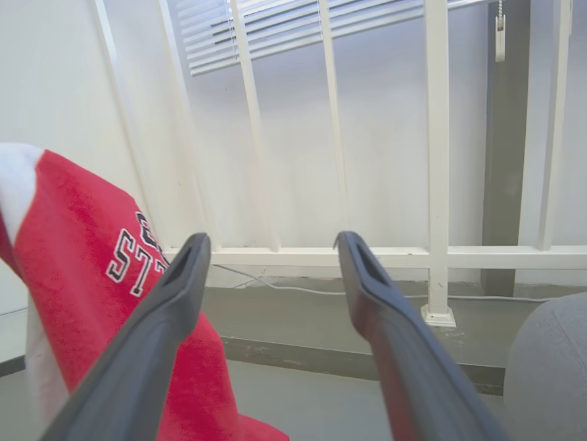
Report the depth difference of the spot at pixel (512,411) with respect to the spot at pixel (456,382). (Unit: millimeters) 407 millimetres.
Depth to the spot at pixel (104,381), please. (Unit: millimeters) 57 millimetres.
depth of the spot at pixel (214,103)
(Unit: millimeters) 1018 millimetres.
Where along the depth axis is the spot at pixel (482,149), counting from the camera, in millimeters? 873 millimetres.
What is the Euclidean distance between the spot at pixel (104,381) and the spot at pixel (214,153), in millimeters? 1080 millimetres.
